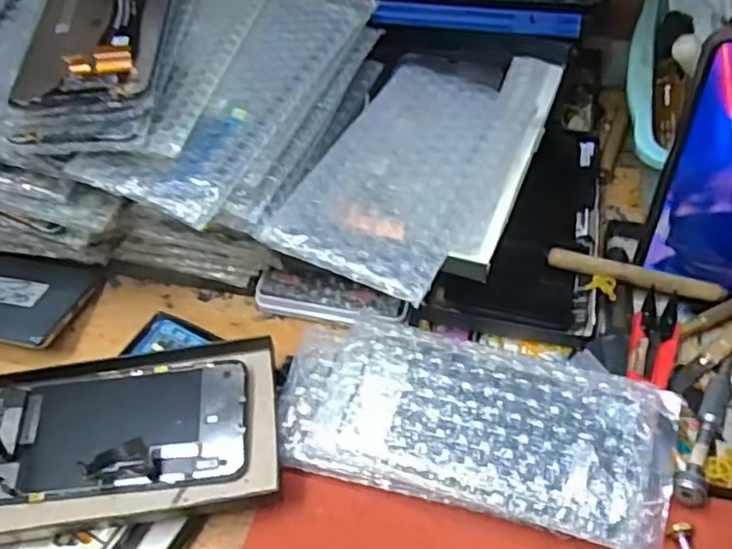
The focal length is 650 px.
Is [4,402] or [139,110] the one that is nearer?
[139,110]

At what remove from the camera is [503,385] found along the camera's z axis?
13.32 inches

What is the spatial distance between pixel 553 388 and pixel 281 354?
0.521 feet

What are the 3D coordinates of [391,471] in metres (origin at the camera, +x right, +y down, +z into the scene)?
(0.012, 0.099, 0.319)

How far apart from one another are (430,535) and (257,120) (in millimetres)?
231

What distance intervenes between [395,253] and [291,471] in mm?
130

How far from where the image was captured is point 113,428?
1.150 feet

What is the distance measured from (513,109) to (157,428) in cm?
27.2

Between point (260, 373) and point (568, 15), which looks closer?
point (260, 373)

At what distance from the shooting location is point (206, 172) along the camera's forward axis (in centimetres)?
32.4

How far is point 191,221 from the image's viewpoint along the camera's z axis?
1.025 ft

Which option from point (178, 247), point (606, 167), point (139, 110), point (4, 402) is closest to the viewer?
point (139, 110)

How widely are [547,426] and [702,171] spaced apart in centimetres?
16.6

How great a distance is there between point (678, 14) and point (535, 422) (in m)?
0.30

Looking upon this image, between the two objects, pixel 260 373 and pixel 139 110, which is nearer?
pixel 139 110

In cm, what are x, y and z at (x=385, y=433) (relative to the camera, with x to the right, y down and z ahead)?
(1.0, 8.2, 33.1)

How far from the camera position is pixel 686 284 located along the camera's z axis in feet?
1.25

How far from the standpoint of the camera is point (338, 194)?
1.128 ft

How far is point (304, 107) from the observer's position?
366mm

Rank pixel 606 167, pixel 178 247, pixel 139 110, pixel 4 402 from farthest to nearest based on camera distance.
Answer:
pixel 606 167 > pixel 178 247 > pixel 4 402 > pixel 139 110

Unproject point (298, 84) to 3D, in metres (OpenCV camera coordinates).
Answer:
(-0.037, -0.103, 0.363)

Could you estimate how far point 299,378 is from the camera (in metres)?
0.37

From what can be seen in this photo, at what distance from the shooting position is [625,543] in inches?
11.52
